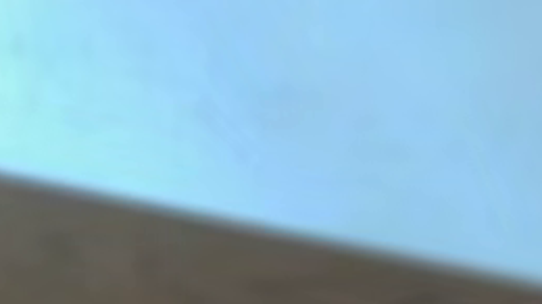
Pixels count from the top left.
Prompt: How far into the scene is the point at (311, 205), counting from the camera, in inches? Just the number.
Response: 26.5

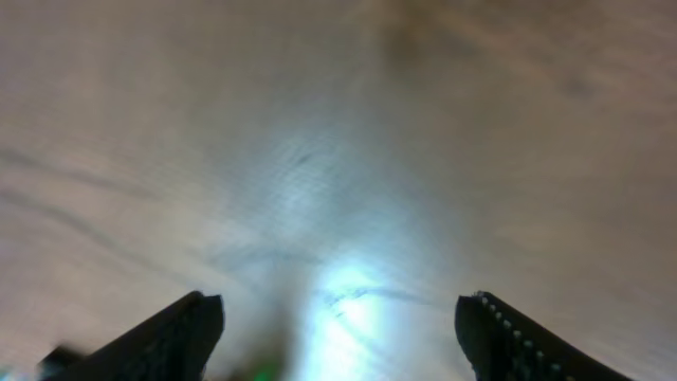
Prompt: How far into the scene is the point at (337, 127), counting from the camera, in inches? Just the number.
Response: 9.8

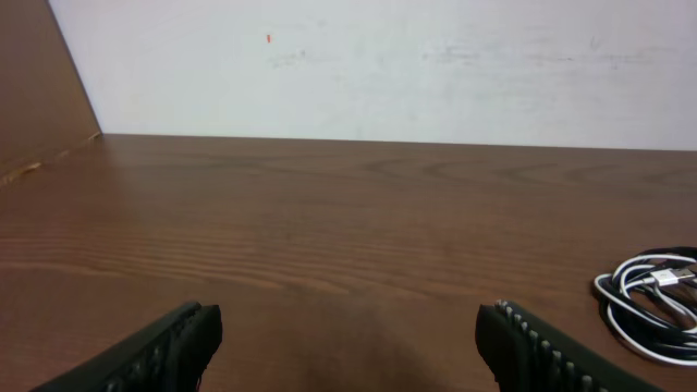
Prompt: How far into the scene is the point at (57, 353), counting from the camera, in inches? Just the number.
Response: 10.8

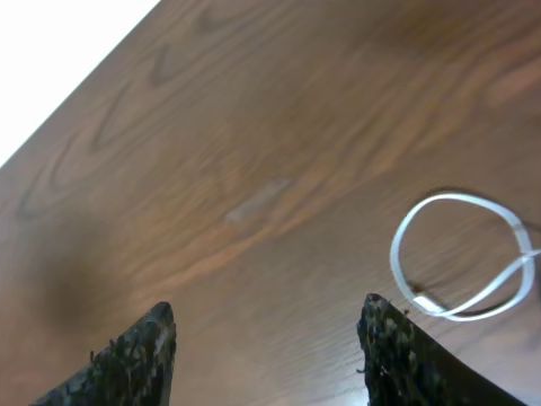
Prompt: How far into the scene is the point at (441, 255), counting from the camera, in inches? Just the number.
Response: 12.5

